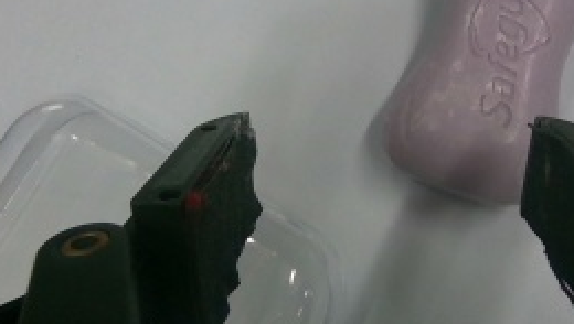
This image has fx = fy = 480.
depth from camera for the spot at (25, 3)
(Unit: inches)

8.7

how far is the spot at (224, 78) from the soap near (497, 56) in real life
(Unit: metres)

0.101

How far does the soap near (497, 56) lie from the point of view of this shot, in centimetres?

12.4

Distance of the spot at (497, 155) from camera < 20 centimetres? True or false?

true

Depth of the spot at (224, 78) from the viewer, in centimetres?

18.4

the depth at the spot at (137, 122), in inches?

7.5

